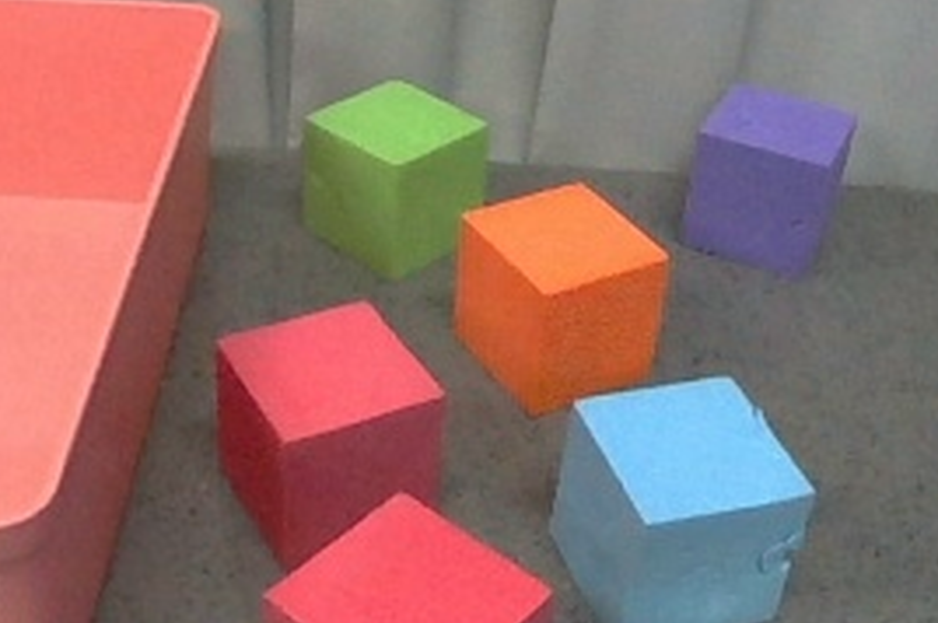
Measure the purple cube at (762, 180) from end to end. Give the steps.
Physical size: about 8.1 cm
Edge pixels: (740, 261), (787, 96)
Size in pixels = sqrt((787 - 740)^2 + (261 - 96)^2) = 172 px
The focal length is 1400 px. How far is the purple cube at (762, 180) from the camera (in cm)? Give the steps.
Distance = focal length * physical size / size in pixels = 1400 * 8.1 / 172 = 65.9 cm
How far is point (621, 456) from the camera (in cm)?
44.2
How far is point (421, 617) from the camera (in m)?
0.387
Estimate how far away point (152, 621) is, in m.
0.455
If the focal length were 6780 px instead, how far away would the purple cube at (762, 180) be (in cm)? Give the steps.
Distance = focal length * physical size / size in pixels = 6780 * 8.1 / 172 = 319.3 cm
